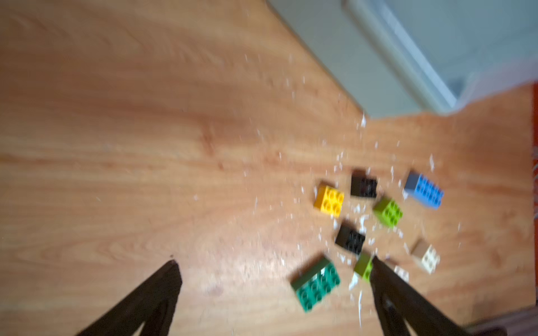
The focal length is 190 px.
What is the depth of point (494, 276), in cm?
41.9
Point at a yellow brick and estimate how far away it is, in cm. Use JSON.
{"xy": [329, 200], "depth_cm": 26.9}
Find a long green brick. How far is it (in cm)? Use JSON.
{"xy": [316, 282], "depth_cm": 25.5}
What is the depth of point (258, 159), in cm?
25.7
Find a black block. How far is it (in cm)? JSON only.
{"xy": [363, 186], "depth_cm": 28.7}
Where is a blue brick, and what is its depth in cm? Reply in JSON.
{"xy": [426, 193], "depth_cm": 32.8}
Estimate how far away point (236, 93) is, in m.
0.251
